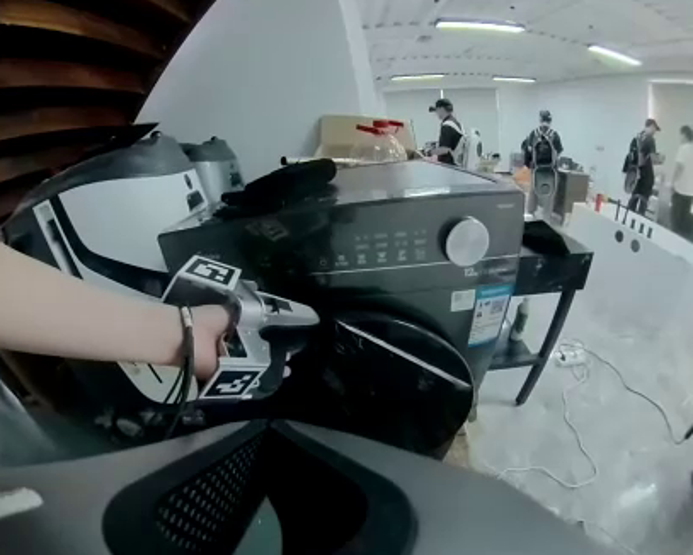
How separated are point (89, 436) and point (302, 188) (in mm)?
1395

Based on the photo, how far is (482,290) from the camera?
400mm

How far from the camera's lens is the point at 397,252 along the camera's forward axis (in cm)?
37.0

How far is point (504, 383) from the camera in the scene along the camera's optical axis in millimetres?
1148

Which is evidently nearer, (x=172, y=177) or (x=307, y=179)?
(x=307, y=179)

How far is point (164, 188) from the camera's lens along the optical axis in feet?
1.831

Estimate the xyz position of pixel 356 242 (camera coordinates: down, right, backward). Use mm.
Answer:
(-48, 15, -363)

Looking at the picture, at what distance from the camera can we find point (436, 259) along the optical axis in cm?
37.6

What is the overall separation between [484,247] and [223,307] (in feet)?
1.125

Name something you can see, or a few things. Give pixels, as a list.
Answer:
- white wall (252,53)

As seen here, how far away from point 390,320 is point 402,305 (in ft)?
0.100

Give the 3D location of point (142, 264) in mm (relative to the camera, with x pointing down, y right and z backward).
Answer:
(-42, -521, -533)

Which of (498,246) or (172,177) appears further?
(172,177)

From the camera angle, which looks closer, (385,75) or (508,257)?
(508,257)

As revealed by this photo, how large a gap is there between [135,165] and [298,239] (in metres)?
0.524

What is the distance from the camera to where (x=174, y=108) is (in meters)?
1.306

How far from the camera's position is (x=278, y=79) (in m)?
1.341

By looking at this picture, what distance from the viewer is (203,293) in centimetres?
24.0
